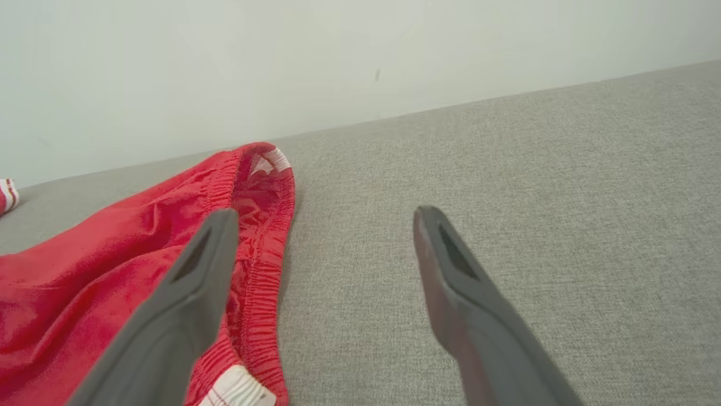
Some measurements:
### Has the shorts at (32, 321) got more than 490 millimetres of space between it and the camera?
Nope.

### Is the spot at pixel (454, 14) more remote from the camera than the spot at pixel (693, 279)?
Yep.

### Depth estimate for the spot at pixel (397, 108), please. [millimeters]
About 602 millimetres.

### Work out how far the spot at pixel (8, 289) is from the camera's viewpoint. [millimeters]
About 217 millimetres.

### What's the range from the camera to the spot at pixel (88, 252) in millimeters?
About 235 millimetres.

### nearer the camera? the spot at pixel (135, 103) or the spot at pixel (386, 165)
The spot at pixel (386, 165).

